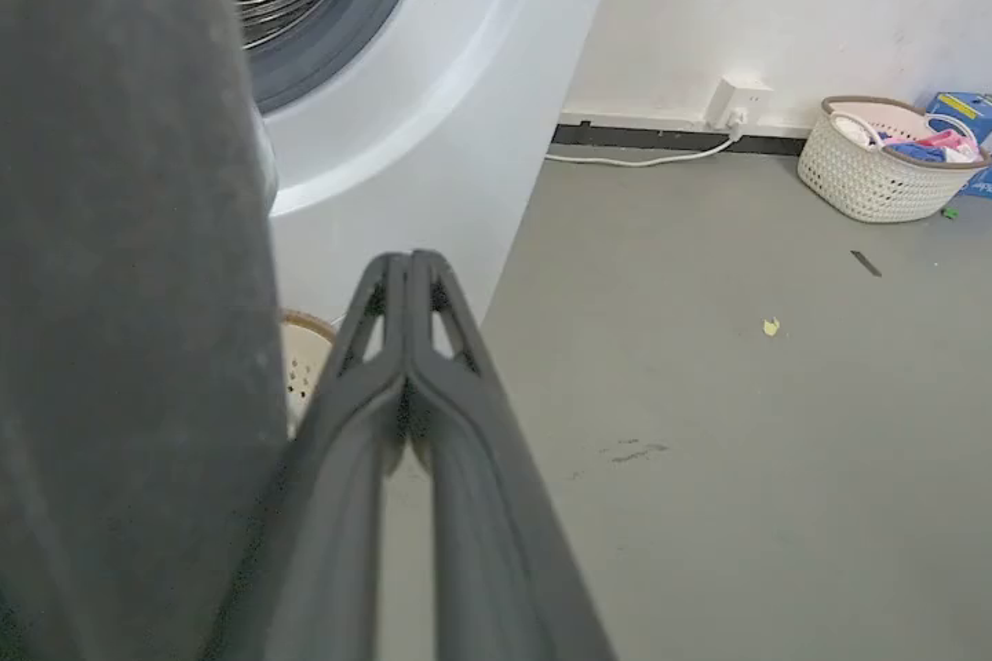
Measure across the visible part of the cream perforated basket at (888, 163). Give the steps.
True span ≈ 27.7 cm
Opposite edges: (808, 140), (962, 186)
Span in pixels = √((962 − 808)² + (186 − 140)²) = 161 px
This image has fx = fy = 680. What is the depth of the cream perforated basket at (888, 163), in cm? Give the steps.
Depth = focal length × true span / span in pixels = 680 × 27.7 / 161 = 117.0 cm
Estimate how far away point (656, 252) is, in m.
1.039
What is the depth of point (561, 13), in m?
0.469
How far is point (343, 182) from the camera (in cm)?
52.4
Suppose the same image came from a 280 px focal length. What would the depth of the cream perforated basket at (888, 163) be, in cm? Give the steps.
Depth = focal length × true span / span in pixels = 280 × 27.7 / 161 = 48.2 cm
